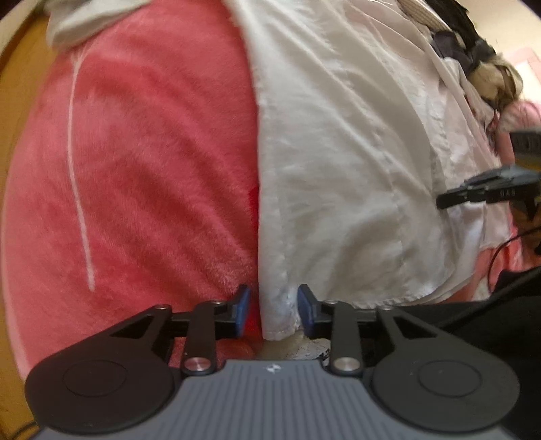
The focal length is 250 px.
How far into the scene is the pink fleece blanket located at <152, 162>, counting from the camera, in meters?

0.145 m.

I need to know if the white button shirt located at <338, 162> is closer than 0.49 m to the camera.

Yes.

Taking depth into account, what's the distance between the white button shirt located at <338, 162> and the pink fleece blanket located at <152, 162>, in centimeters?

14.3 cm.

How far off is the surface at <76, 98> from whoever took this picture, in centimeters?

12.5 cm.

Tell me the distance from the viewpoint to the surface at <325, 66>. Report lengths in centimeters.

22.0 cm.

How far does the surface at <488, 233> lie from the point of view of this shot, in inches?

14.7 in.

